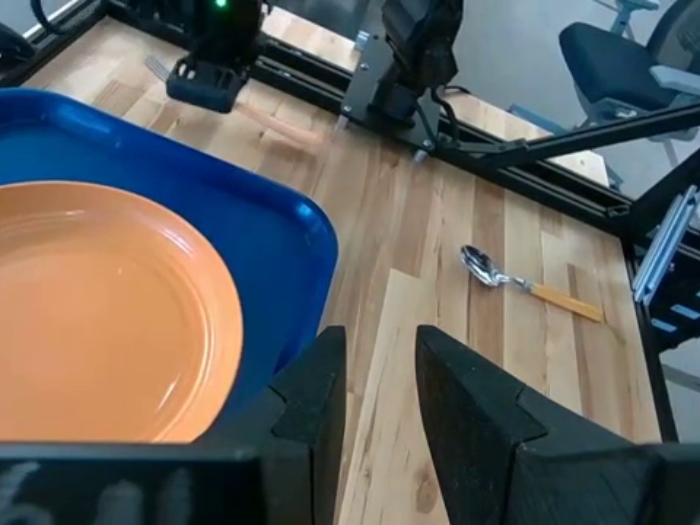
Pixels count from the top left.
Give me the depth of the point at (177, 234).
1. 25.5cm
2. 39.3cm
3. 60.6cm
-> 2. 39.3cm
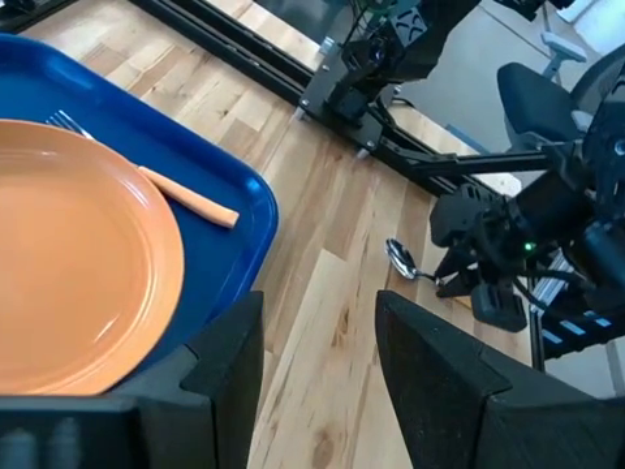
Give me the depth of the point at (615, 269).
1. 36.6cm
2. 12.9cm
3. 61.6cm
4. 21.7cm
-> 1. 36.6cm
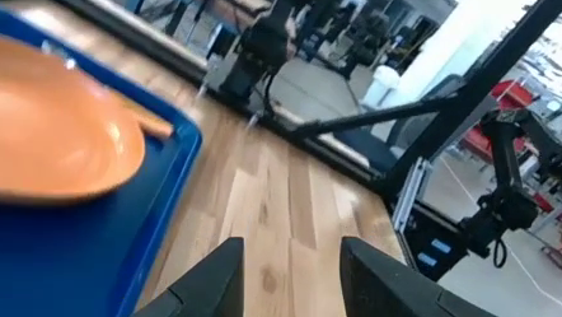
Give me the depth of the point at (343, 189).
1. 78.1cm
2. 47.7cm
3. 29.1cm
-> 1. 78.1cm
